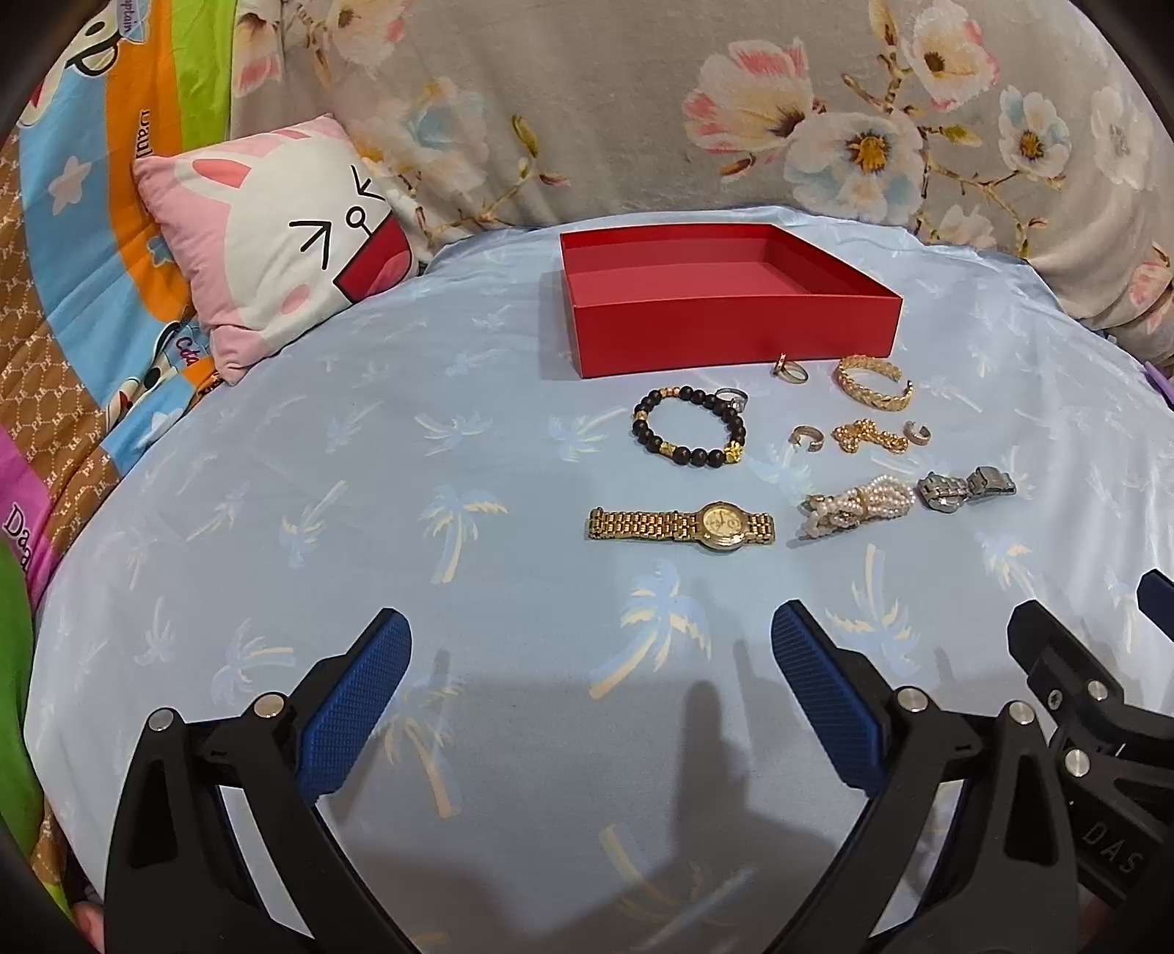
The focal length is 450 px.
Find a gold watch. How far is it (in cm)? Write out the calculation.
Position in the image: (682, 524)
Edge pixels: (586, 526), (774, 526)
Size in pixels = 774 - 586 = 188 px
Real size: about 7.8 cm
Depth = focal length * real size / size in pixels = 450 * 7.8 / 188 = 18.7 cm
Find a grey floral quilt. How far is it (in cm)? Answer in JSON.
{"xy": [734, 111], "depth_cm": 41.8}
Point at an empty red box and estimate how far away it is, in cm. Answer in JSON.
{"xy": [734, 330], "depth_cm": 26.5}
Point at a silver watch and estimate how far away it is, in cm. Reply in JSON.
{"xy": [965, 487], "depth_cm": 17.0}
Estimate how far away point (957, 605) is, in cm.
13.2
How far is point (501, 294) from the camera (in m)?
0.437
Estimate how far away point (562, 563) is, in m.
0.175
